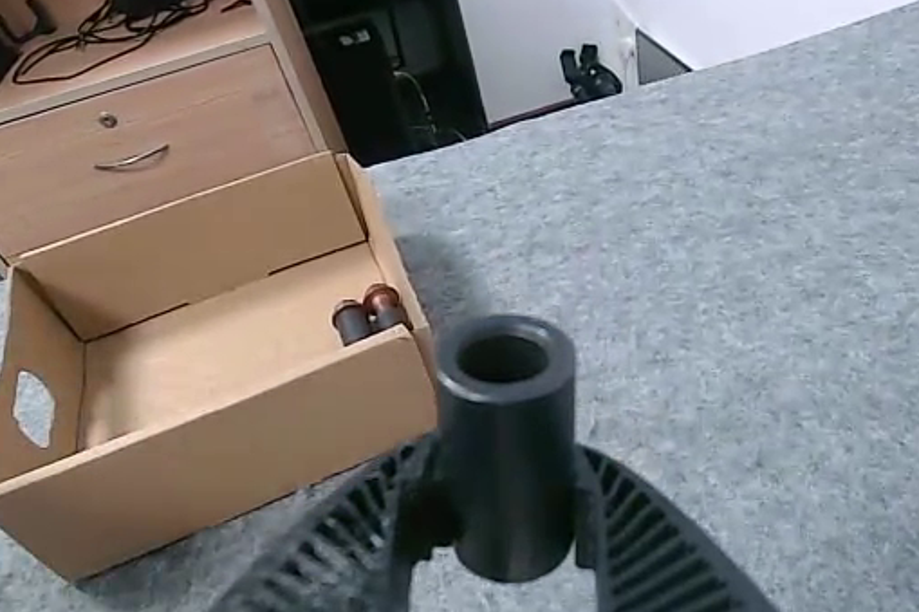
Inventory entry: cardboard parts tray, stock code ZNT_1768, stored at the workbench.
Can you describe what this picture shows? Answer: A black gripper holds a hollow black cylinder above a grey, felt-like surface, next to an open cardboard box with a couple of dark cylindrical items inside and a wooden drawer unit behind it.
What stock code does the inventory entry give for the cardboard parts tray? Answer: The stock code given is ZNT_1768.
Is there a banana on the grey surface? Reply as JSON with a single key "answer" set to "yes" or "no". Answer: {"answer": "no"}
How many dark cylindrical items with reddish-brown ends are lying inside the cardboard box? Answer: There are two of them in the box.
Give me a length estimate for the black sleeve at (506, 417). Roughly is fine. Answer: Somewhere around 4 centimetres.
Give me the width of the black sleeve at (506, 417), please. Roughly is fine. Answer: About 2 centimetres.
